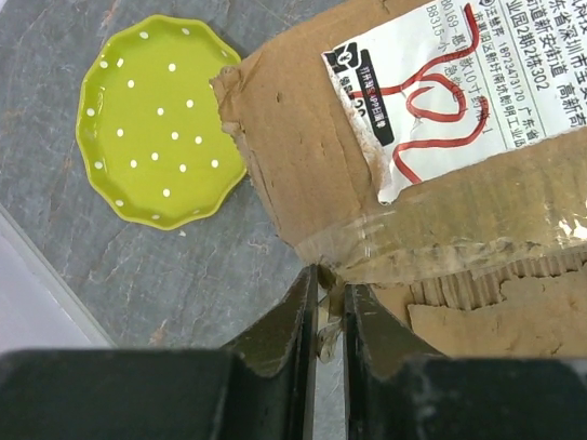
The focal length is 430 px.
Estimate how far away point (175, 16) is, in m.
0.41
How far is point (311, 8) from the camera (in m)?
0.37
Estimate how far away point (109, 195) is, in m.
0.42
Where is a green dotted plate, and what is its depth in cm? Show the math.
Location: (162, 163)
Edges: (154, 15), (164, 228)
Size in the image = √((164 - 154)² + (228 - 15)²) = 213 px
Physical size ≈ 19.6 cm
Depth = focal length · physical size / size in the image = 430 · 19.6 / 213 = 39.6 cm
